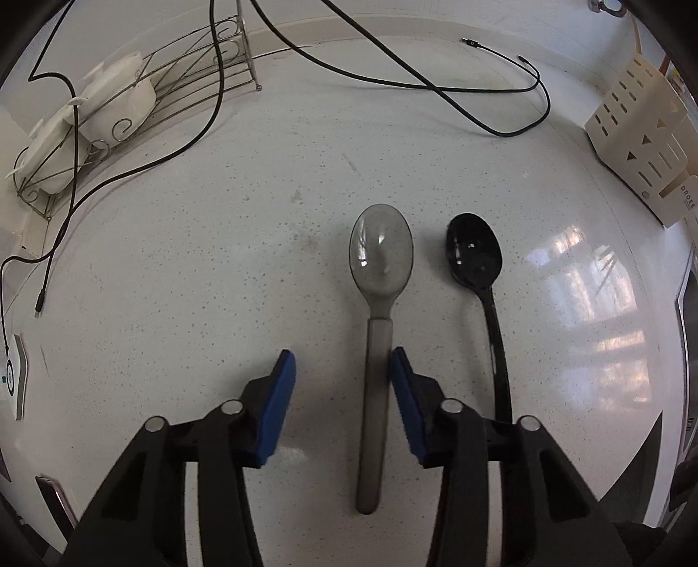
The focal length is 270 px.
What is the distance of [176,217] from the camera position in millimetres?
153

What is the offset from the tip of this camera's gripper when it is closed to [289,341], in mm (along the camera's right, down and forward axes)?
(-28, -10, 1)

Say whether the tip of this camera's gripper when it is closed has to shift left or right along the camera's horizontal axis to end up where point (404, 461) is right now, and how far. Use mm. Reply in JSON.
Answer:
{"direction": "right", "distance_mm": 30}

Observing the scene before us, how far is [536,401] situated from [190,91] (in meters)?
0.41

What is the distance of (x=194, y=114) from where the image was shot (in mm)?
185

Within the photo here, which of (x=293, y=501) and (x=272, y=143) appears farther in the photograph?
(x=272, y=143)

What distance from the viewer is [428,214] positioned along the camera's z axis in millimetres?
151

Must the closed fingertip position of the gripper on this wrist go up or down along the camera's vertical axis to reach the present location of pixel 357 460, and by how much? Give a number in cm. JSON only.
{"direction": "down", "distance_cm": 4.9}

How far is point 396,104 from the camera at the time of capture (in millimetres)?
182

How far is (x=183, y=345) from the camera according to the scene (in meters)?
0.13

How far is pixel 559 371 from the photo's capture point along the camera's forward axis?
12.4 centimetres

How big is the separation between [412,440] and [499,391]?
75 mm

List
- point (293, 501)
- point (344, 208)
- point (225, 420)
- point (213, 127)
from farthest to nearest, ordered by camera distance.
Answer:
point (213, 127)
point (344, 208)
point (293, 501)
point (225, 420)

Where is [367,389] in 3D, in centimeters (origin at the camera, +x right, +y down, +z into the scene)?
(1.0, 4.3, 11.4)

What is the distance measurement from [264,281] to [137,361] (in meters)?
0.10

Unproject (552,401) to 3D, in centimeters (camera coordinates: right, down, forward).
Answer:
(12.8, 6.8, 11.9)

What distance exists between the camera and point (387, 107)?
180 millimetres

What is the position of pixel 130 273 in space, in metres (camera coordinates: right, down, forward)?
(-0.149, -0.013, 0.142)

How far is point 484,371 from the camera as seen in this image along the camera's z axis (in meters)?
0.13

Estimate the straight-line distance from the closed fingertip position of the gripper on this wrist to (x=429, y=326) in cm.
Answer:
4.7

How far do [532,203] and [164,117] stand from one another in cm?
34.9

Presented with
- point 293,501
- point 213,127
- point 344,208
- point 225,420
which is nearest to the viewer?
point 225,420

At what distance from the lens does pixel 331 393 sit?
12.5cm

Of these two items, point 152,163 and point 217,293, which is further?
point 152,163

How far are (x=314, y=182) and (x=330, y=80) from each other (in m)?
0.13

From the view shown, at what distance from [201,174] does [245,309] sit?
0.11 metres

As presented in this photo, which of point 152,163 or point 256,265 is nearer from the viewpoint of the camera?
point 256,265
